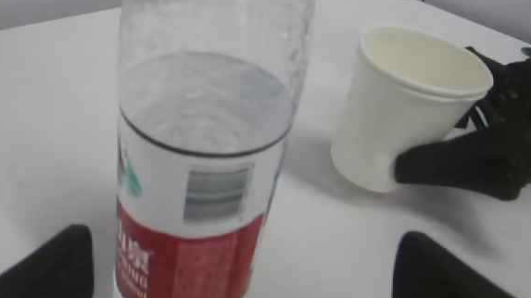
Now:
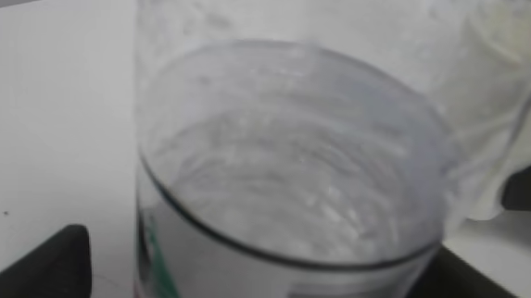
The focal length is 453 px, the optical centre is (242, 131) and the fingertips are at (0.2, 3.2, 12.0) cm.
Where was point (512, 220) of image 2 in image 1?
[408, 195]
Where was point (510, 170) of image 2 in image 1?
[396, 153]
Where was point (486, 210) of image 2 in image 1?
[384, 184]
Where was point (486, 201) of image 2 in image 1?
[381, 175]
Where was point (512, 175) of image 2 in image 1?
[398, 157]
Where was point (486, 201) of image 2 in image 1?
[381, 175]
